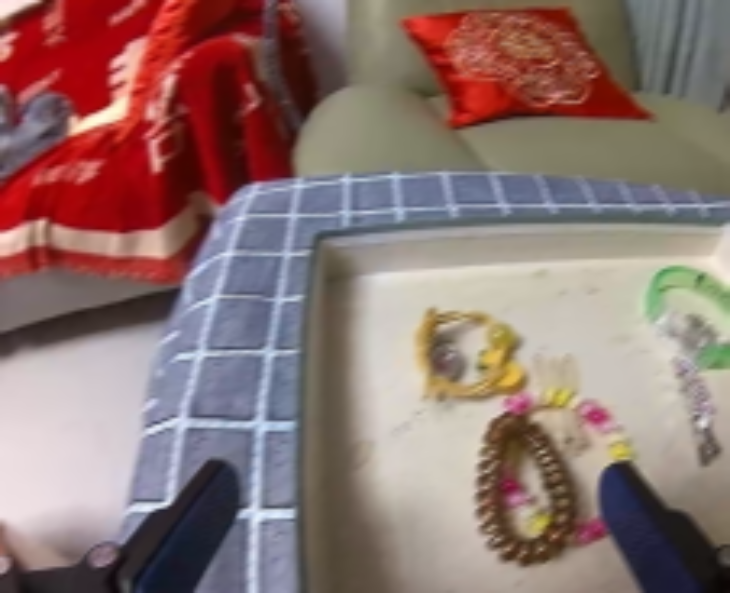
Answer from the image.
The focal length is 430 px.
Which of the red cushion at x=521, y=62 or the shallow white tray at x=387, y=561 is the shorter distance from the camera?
The shallow white tray

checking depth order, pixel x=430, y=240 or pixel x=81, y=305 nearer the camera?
Pixel x=430, y=240

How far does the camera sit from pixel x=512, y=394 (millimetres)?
185 millimetres

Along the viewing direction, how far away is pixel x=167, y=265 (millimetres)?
755 millimetres

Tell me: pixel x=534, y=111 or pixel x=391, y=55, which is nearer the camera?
Pixel x=534, y=111

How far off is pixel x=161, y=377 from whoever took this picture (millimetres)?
219 millimetres

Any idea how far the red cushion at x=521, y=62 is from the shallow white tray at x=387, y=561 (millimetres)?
834 millimetres

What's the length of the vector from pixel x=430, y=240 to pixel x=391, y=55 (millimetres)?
842 millimetres

